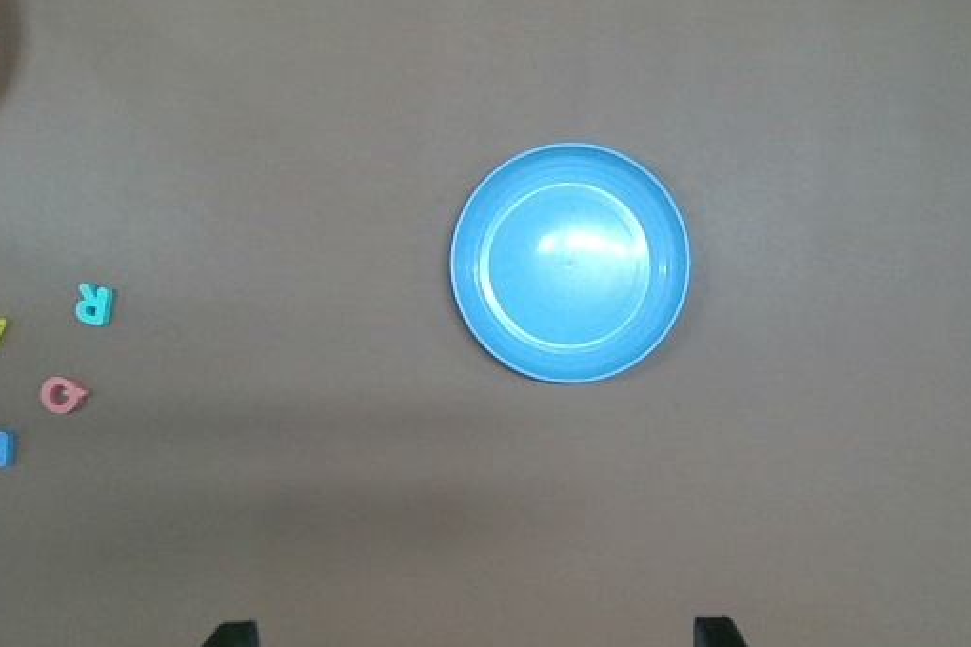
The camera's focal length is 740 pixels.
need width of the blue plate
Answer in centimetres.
19.8 centimeters.
